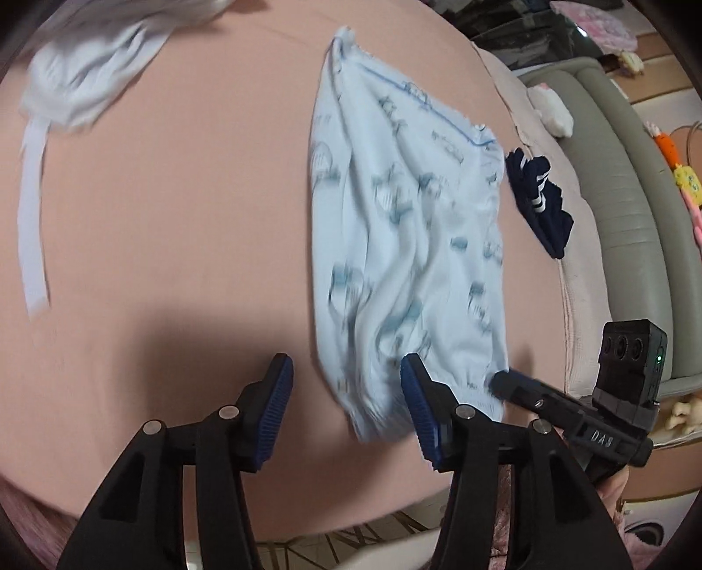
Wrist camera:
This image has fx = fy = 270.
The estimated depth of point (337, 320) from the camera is 13.2 cm.
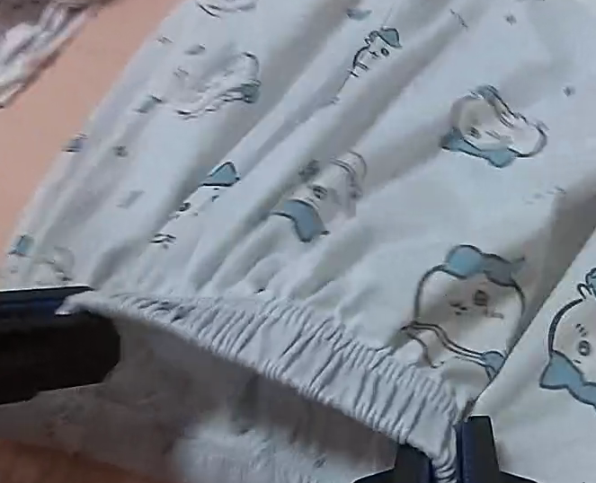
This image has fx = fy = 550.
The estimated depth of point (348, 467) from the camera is 13.8 cm.
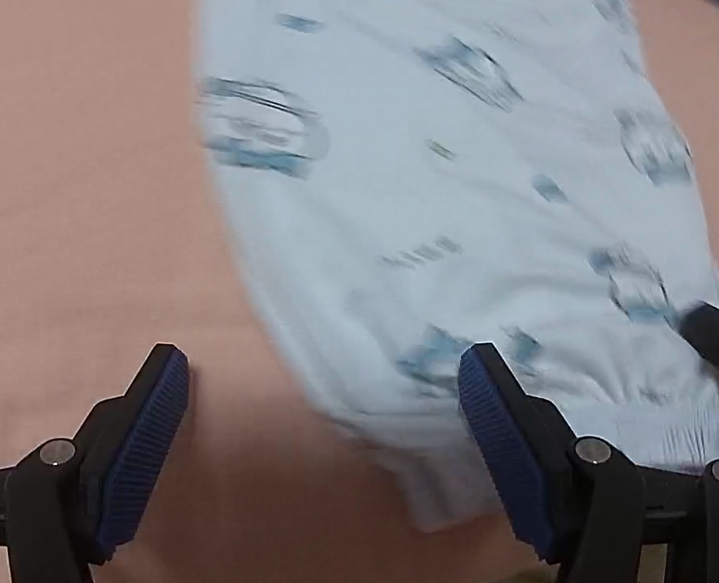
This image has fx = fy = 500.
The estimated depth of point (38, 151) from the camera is 14.1 cm.
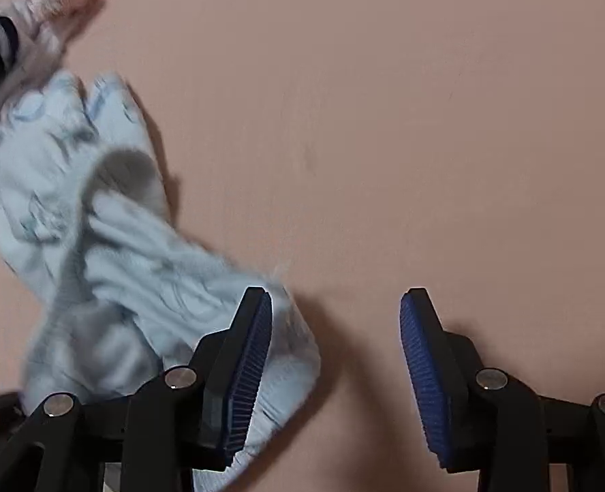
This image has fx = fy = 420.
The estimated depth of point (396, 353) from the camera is 16.8 cm.
